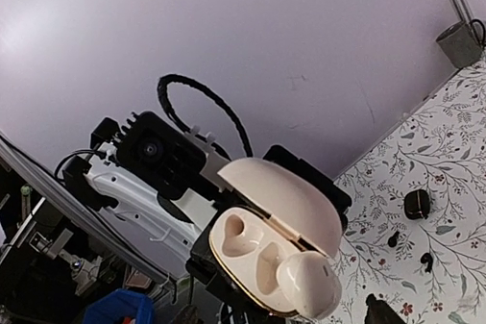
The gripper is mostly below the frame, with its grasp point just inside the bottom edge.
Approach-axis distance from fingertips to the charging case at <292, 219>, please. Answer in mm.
roughly 11 millimeters

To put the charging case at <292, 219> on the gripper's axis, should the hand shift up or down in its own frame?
up

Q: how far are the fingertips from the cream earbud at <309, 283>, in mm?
roughly 21 millimeters

